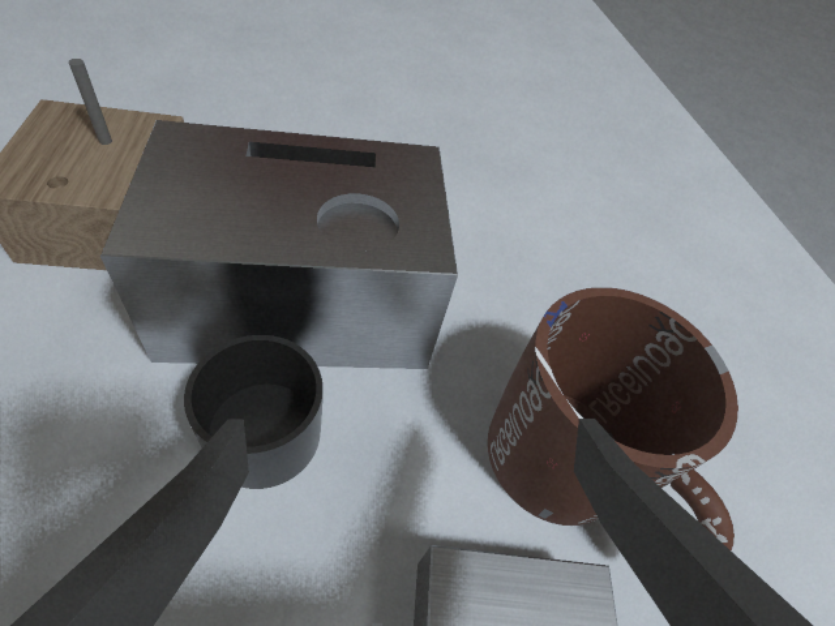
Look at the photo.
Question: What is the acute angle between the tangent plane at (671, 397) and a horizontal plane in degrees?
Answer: 88 deg

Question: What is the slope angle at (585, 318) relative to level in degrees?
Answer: 89 deg

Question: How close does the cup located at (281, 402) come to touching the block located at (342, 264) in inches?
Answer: 0.4 inches

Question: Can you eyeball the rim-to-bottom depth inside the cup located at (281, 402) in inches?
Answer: 1.4 inches

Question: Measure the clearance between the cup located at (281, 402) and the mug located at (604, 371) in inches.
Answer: 2.9 inches

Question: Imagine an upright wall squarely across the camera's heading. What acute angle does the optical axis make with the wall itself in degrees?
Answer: 38 deg

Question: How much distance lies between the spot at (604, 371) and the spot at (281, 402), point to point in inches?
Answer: 5.9 inches

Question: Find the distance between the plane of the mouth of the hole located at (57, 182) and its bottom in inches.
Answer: 0.2 inches

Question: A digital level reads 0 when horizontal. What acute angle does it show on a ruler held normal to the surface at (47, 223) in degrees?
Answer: 0 deg

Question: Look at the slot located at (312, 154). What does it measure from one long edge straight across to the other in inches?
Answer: 0.4 inches

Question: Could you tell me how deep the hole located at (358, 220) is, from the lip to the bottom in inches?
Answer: 0.2 inches

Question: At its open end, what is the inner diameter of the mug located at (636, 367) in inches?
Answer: 2.6 inches

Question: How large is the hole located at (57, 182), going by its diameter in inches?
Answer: 0.3 inches

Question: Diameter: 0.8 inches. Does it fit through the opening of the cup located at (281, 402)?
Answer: yes

